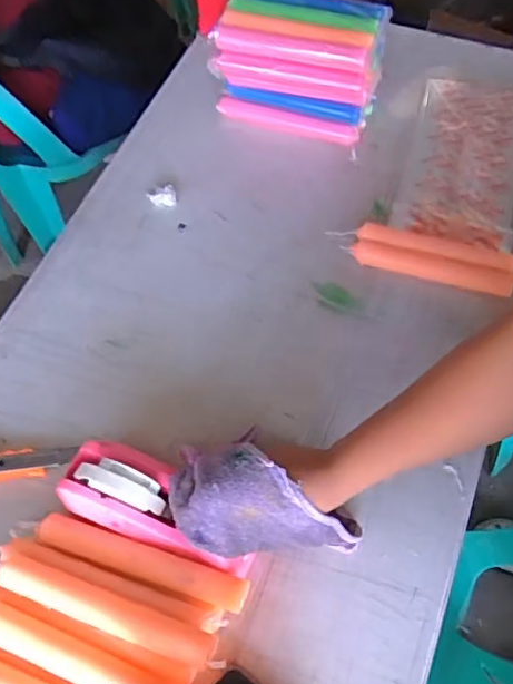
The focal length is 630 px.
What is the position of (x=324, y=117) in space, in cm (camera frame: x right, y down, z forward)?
(10.0, -30.5, 88.7)

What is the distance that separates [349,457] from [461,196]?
47.0cm

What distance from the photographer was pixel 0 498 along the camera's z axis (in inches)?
26.82

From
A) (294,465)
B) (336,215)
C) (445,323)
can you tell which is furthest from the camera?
(336,215)

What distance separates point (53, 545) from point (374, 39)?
69.1cm

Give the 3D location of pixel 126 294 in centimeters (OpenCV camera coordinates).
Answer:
(-15.3, -5.4, 80.8)

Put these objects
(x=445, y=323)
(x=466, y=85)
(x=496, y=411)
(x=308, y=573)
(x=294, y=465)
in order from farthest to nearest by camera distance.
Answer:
(x=466, y=85) → (x=445, y=323) → (x=308, y=573) → (x=294, y=465) → (x=496, y=411)

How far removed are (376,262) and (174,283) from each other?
0.824 ft

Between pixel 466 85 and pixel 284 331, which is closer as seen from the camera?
pixel 284 331

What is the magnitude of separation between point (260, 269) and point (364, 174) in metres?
0.21

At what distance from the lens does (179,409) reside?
2.340 feet

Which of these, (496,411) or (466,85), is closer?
(496,411)

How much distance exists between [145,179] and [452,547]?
613 millimetres

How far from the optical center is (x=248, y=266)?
0.81 meters

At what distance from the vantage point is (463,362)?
44.4 centimetres

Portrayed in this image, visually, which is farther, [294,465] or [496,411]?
[294,465]

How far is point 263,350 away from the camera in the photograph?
29.16 inches

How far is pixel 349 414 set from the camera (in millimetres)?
683

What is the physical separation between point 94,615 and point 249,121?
2.207 feet

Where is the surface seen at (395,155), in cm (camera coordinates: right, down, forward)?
(19.8, -25.6, 87.8)

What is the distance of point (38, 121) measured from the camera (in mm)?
1246

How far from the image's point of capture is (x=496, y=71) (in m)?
0.93

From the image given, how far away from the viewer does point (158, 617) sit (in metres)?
0.52
